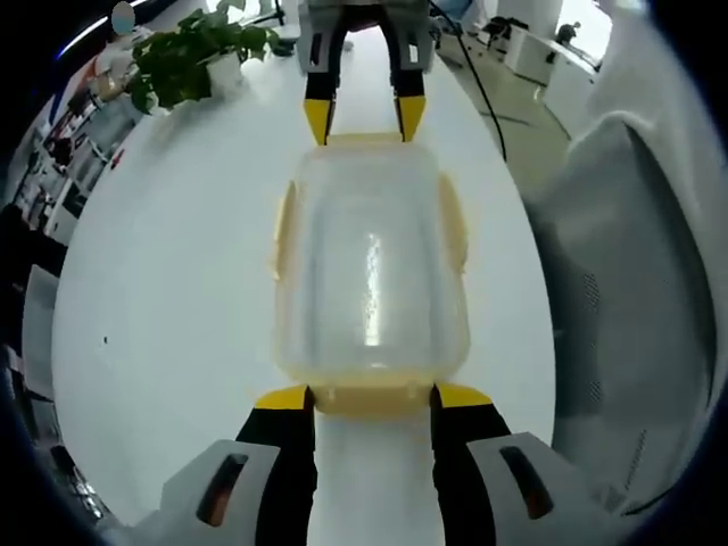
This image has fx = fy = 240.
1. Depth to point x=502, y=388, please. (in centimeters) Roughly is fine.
17
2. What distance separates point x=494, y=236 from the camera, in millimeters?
222
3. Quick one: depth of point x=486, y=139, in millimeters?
277
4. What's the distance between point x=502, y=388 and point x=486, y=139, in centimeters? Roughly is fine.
32
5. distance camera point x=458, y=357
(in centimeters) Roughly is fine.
18
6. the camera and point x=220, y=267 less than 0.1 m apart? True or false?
False
